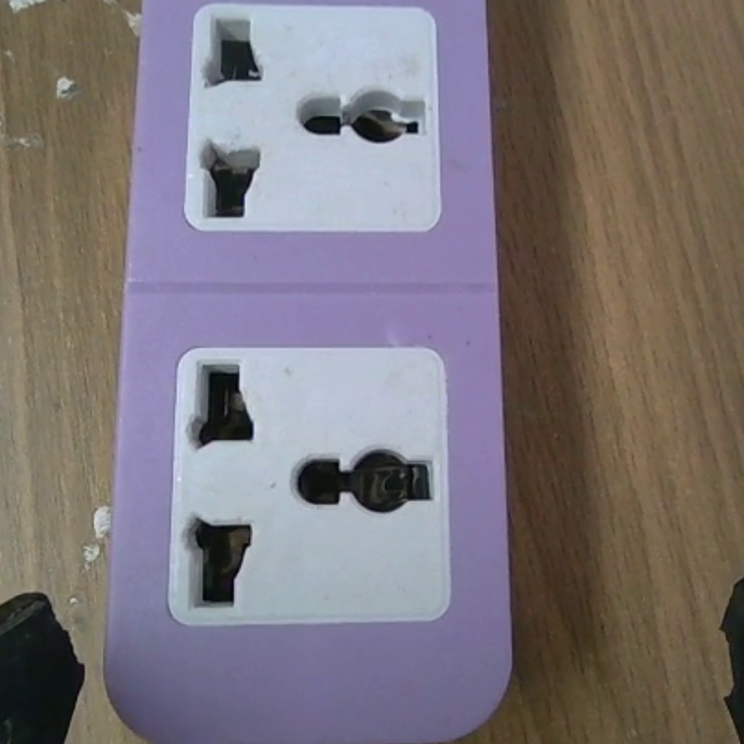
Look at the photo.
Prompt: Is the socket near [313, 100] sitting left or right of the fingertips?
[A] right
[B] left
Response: [B] left

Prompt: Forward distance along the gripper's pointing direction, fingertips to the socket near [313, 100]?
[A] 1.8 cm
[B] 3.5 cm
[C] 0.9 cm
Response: [B] 3.5 cm

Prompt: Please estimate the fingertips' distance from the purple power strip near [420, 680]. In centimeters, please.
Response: 1.1 cm.

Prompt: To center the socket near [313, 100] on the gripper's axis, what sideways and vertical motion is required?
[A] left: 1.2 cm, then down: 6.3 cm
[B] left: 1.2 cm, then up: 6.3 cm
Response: [B] left: 1.2 cm, then up: 6.3 cm

